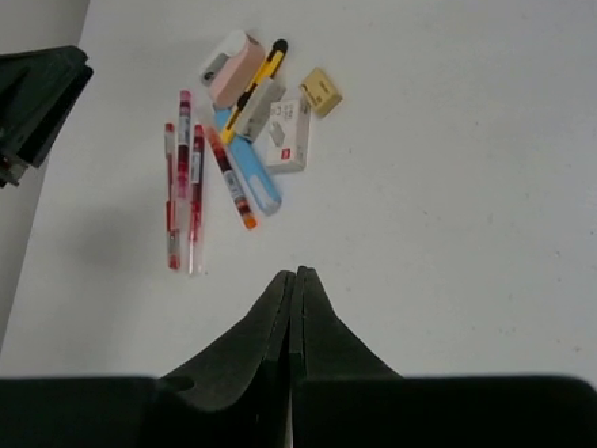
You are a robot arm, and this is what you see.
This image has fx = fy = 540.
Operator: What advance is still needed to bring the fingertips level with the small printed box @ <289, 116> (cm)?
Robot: approximately 25.0 cm
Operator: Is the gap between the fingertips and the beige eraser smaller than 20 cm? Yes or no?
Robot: no
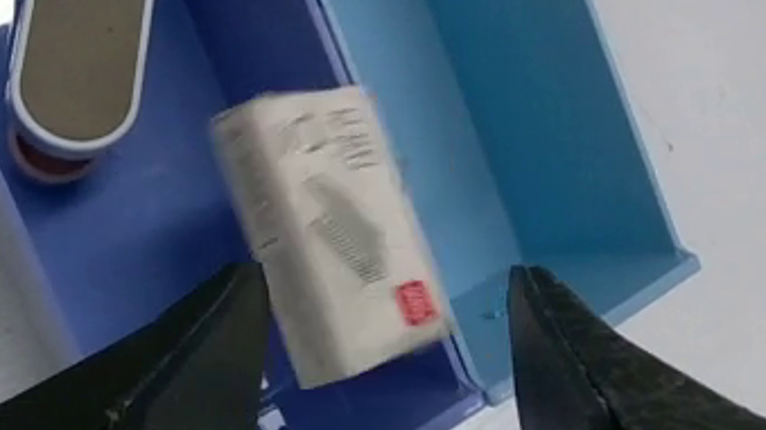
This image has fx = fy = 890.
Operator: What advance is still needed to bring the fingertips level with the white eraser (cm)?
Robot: approximately 1.8 cm
